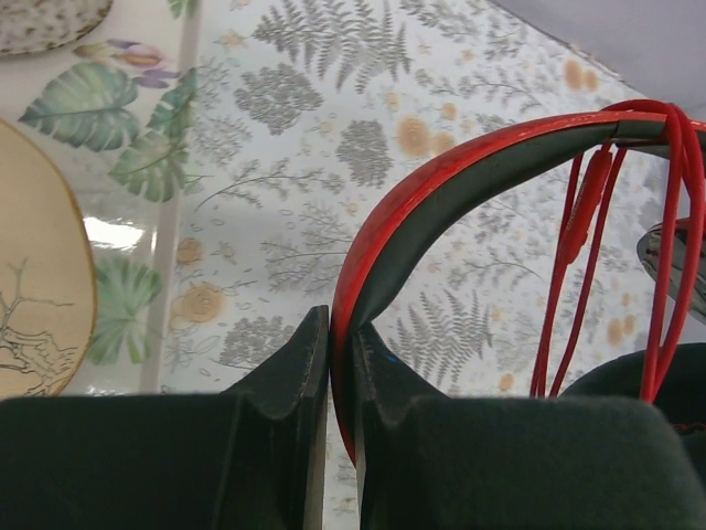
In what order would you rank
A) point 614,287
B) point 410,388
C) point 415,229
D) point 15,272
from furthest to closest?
point 614,287 > point 15,272 > point 415,229 > point 410,388

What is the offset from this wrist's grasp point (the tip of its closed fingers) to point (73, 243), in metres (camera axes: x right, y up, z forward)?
(-0.155, 0.033, 0.098)

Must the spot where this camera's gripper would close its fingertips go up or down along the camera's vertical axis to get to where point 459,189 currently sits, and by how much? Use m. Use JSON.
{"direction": "up", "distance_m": 0.039}

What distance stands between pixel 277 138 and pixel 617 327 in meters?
0.551

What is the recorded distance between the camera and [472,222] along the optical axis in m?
0.461

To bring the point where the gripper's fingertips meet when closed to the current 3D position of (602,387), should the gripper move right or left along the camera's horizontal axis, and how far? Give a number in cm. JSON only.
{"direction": "right", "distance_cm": 11.1}

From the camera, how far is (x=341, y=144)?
37.8cm

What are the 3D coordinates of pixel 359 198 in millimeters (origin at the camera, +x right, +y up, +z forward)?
(13, 63, 388)

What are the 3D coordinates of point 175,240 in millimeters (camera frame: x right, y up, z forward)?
(-121, 21, 309)

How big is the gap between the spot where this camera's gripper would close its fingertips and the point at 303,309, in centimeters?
21.5

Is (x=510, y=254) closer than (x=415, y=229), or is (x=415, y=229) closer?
(x=415, y=229)

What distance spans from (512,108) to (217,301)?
0.393m

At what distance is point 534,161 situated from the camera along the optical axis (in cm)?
11.8

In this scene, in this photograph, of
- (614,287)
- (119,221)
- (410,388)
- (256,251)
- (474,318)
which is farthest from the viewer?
(614,287)

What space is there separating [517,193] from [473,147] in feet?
1.384

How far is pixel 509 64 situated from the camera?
49.0 centimetres

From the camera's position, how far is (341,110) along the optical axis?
1.239ft

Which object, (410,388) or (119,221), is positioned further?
(119,221)

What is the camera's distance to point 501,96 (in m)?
0.484

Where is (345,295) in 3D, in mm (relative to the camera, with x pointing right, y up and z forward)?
(0, -7, 120)

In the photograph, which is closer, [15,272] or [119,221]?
[15,272]

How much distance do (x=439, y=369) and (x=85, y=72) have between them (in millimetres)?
384

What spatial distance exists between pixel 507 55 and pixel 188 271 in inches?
16.73

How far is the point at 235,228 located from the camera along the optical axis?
0.331 meters

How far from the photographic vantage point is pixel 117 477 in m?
0.030

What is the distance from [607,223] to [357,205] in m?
0.413

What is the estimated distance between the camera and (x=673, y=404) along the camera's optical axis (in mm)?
178
